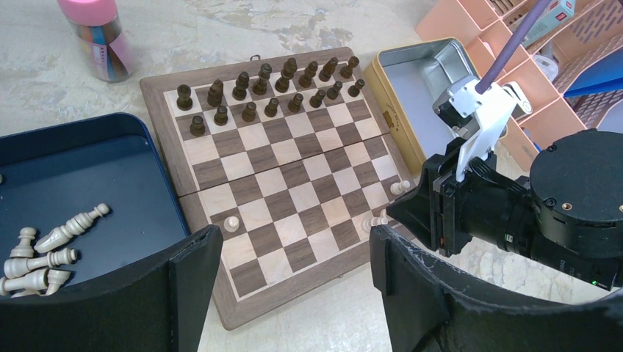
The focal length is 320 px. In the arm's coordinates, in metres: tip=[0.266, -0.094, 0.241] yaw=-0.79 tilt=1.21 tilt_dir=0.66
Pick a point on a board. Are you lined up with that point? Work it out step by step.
Board: pixel (283, 202)
Going straight down, the gripper lands at: (244, 266)
Offset right in the picture ≈ 0.036 m
Offset up in the picture ≈ 0.074 m
Picture right, in the arm's axes = (cos(yaw), sin(yaw)) = (cos(-0.79), sin(-0.79)) = (0.704, -0.710)
Picture up, in the arm's axes = (-sin(yaw), cos(yaw)) = (0.710, 0.704)
Move = offset right × picture right + offset up × picture up = 0.036 × (0.704, -0.710) + 0.074 × (0.710, 0.704) = (0.078, 0.027) m
New position = tip + move = (0.266, -0.094) + (0.078, 0.027) = (0.344, -0.067) m
Distance to move = √(0.078² + 0.027²) = 0.083 m
Lined up (within 0.02 m)? 0.083 ≥ 0.02, so no
